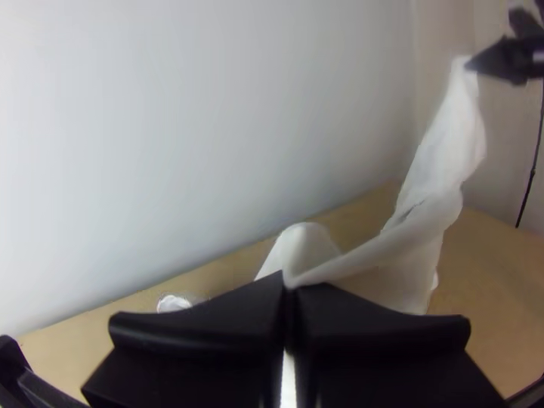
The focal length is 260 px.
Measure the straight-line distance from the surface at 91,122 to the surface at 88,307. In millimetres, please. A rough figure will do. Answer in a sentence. The direct distance between the surface at 91,122 and the surface at 88,307 works out to 451 millimeters.
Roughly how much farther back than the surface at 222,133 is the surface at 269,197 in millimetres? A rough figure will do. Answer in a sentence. Measured from the camera, the surface at 269,197 sits behind the surface at 222,133 by 128 millimeters.
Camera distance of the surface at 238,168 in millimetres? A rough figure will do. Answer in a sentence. The surface at 238,168 is at a depth of 612 millimeters.
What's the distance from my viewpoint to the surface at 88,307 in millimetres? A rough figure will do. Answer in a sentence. The range from the camera to the surface at 88,307 is 507 millimeters.
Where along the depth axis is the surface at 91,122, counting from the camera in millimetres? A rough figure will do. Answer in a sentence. The surface at 91,122 sits 402 millimeters from the camera.
